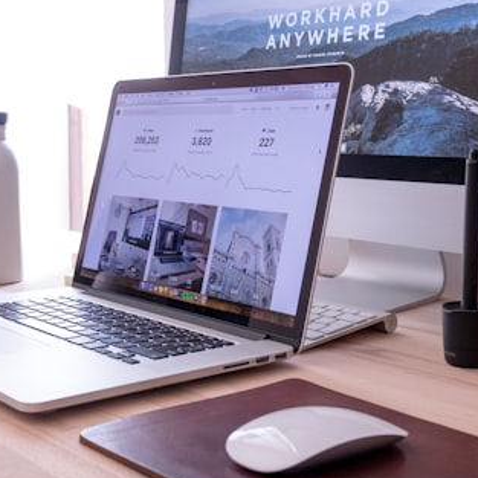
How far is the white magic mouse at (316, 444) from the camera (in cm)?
47.1
